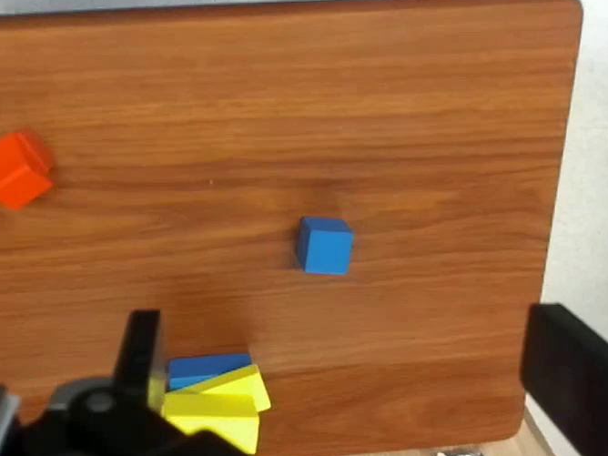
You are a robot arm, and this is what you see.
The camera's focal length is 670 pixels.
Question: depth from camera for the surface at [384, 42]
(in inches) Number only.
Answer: 16.9

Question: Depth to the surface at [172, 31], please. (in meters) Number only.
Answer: 0.402

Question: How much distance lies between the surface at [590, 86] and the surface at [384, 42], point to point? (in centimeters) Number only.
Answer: 96.2

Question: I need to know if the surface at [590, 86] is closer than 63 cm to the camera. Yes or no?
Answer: no

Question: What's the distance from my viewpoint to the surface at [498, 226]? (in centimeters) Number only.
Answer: 48.7

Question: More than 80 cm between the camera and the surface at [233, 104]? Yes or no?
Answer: no

